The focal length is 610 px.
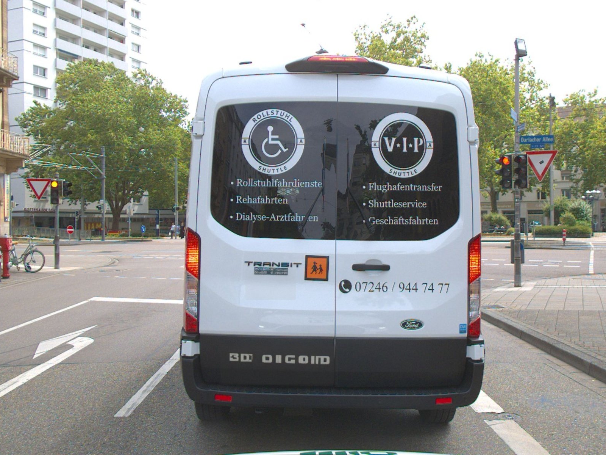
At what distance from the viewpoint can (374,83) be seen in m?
3.84

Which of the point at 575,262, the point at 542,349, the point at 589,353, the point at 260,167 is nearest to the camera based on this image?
the point at 260,167

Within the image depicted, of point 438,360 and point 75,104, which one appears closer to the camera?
point 438,360

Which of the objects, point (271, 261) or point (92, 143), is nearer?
point (271, 261)

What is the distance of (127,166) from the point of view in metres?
74.5

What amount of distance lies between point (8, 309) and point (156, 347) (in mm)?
5918

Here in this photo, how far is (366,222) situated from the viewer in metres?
3.79

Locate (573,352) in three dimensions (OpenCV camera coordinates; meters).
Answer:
(3.10, 1.36, 6.95)

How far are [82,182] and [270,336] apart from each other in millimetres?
74446

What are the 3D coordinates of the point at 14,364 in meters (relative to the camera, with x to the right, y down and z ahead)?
(-3.29, 1.49, 7.07)

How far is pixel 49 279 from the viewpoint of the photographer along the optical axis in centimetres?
1856

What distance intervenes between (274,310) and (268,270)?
0.78 feet

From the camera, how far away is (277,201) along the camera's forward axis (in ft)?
12.4

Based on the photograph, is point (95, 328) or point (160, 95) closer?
point (95, 328)

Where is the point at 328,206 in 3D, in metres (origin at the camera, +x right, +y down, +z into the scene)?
(0.16, -0.12, 3.80)

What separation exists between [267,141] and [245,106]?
0.26 m

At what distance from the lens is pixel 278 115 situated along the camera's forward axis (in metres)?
3.82

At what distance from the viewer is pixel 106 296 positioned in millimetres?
13757

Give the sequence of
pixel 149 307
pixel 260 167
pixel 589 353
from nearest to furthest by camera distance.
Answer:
1. pixel 260 167
2. pixel 589 353
3. pixel 149 307

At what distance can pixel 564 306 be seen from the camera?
404 inches

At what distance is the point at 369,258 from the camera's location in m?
3.74

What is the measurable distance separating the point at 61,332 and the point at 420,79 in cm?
729

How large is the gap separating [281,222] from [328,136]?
585mm
